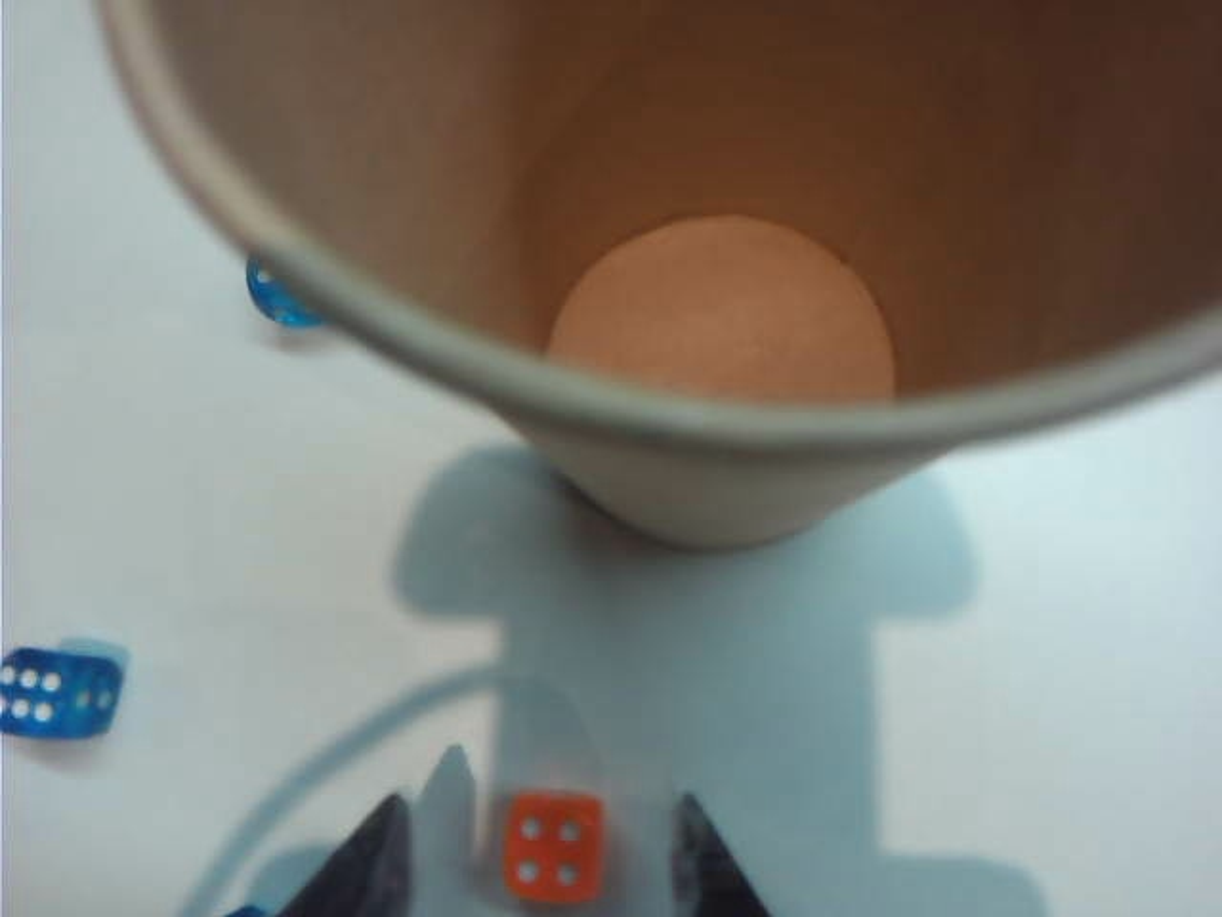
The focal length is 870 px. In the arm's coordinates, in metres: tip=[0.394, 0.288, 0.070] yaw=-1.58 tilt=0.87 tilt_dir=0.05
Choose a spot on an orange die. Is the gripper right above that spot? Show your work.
Orange die: pixel (554, 845)
Where the gripper would land: (561, 787)
Error right in the image ≈ -0.001 m
Error up in the image ≈ -0.007 m
Image right, in the arm's axes = (cos(yaw), sin(yaw)) = (cos(-1.58), sin(-1.58)) = (-0.009, -1.000)
Image up, in the arm's axes = (-sin(yaw), cos(yaw)) = (1.000, -0.009)
Move = error right × image right + error up × image up = -0.001 × (-0.009, -1.000) + (-0.007) × (1.000, -0.009) = (-0.007, 0.001) m
Goal = tip + move = (0.394, 0.288) + (-0.007, 0.001) = (0.387, 0.289) m
Length of the move = √((-0.007)² + 0.001²) = 0.007 m
Lined up (within 0.02 m)? 0.007 < 0.02, so yes
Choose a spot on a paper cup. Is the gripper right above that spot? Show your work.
Paper cup: pixel (707, 411)
Where the gripper would land: (561, 787)
Error right in the image ≈ 0.018 m
Error up in the image ≈ 0.019 m
Image right, in the arm's axes = (cos(yaw), sin(yaw)) = (cos(-1.58), sin(-1.58)) = (-0.009, -1.000)
Image up, in the arm's axes = (-sin(yaw), cos(yaw)) = (1.000, -0.009)
Move = error right × image right + error up × image up = 0.018 × (-0.009, -1.000) + 0.019 × (1.000, -0.009) = (0.019, -0.018) m
Goal = tip + move = (0.394, 0.288) + (0.019, -0.018) = (0.413, 0.270) m
Length of the move = √(0.019² + (-0.018)²) = 0.026 m
Lined up (within 0.02 m)? 0.026 ≥ 0.02, so no
